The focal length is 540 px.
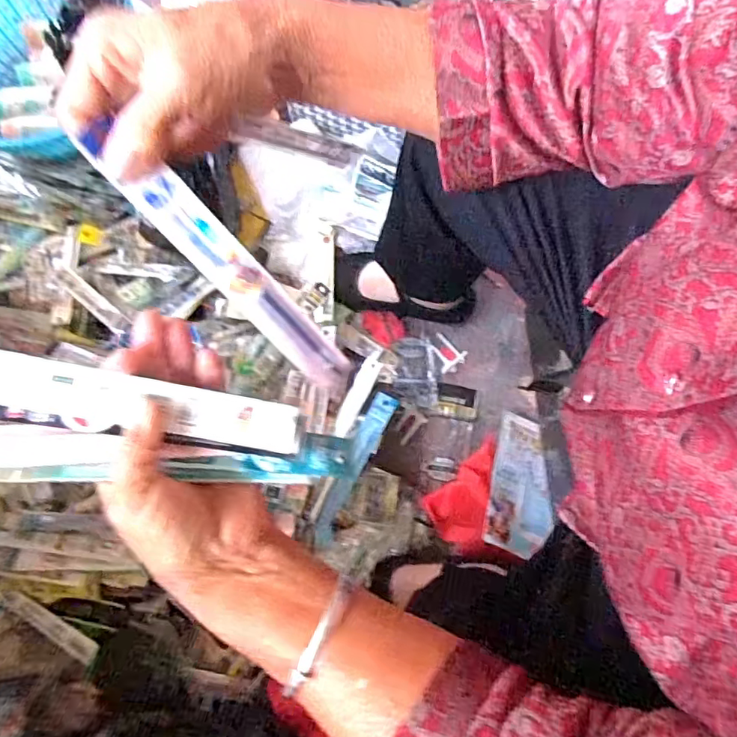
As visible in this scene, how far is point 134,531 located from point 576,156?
12.20 inches

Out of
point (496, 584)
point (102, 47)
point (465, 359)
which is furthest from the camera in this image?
point (465, 359)

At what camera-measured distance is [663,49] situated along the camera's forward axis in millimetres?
236

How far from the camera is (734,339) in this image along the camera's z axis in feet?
0.657

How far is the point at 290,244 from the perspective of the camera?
788 millimetres

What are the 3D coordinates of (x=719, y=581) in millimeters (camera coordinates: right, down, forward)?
(119, 72, 182)

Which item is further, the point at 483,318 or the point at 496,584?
the point at 483,318

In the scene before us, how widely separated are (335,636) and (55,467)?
0.522 ft

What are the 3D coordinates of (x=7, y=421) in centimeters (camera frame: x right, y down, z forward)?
(-17.7, 2.6, 26.9)

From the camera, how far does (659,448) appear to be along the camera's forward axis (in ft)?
0.744

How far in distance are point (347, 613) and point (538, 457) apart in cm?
50.2

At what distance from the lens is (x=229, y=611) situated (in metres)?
0.264

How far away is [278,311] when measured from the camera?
0.294 metres

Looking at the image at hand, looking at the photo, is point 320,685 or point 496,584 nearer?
point 320,685

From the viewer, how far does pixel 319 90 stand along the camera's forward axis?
0.928 feet

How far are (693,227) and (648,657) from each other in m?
0.204

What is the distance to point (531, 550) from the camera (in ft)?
2.135

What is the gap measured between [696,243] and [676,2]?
0.349 feet

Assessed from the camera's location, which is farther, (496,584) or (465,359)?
(465,359)

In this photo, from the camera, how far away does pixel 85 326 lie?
75.3 centimetres

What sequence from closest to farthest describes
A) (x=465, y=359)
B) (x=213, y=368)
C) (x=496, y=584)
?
(x=213, y=368)
(x=496, y=584)
(x=465, y=359)

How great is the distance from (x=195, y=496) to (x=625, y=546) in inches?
8.18

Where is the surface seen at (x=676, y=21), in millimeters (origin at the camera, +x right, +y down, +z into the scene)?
(136, -153, 228)
